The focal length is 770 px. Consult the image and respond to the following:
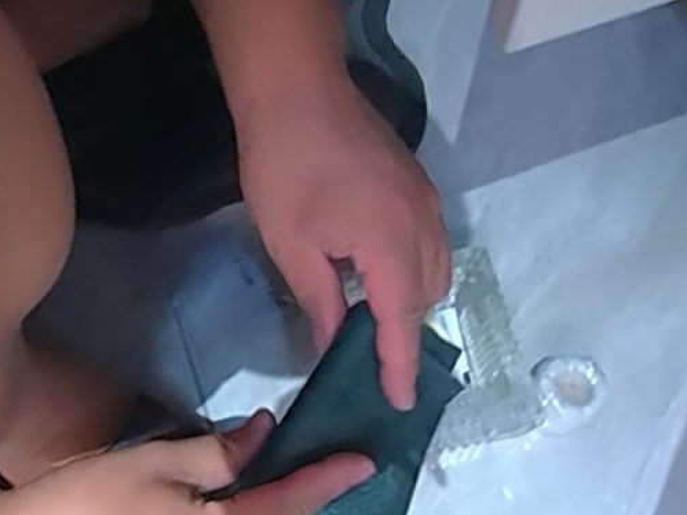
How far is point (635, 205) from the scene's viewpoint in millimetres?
672

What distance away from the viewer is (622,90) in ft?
2.482

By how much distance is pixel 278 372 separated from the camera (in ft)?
1.936

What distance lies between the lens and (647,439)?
1.877 feet

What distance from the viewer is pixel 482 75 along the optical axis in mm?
746

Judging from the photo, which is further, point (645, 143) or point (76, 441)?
point (645, 143)

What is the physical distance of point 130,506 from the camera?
0.298m

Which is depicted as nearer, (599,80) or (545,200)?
(545,200)

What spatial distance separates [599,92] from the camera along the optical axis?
0.751 m

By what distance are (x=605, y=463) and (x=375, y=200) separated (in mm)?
334

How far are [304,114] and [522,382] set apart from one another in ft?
0.982

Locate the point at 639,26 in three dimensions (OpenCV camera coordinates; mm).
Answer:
(289, -223, 774)

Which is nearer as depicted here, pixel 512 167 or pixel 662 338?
pixel 662 338

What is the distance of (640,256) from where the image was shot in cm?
64.7

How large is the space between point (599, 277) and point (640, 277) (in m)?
0.033

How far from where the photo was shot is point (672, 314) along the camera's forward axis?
2.047 feet

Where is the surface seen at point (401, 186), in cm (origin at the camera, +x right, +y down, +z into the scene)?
(2.6, -3.1, 34.8)

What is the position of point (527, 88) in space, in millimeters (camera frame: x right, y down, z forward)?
(174, -158, 743)

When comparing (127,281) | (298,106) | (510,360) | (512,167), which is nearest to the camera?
(298,106)

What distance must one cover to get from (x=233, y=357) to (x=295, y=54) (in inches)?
11.96

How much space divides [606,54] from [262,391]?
0.477 metres

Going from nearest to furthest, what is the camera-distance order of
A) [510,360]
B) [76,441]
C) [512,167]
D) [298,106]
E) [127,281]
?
[298,106] < [76,441] < [510,360] < [127,281] < [512,167]

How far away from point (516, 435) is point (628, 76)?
0.398 m
